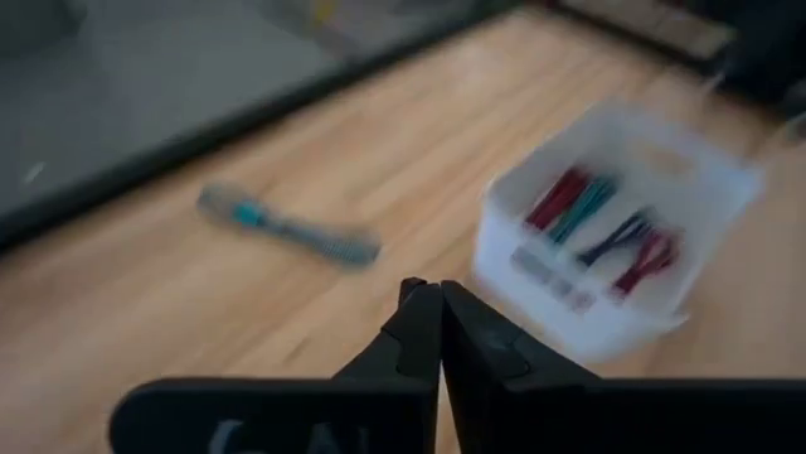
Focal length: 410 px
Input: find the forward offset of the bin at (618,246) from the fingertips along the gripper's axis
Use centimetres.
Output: 24.0
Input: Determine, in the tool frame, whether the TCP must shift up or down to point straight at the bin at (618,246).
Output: down
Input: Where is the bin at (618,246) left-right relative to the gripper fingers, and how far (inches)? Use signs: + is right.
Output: +7.1
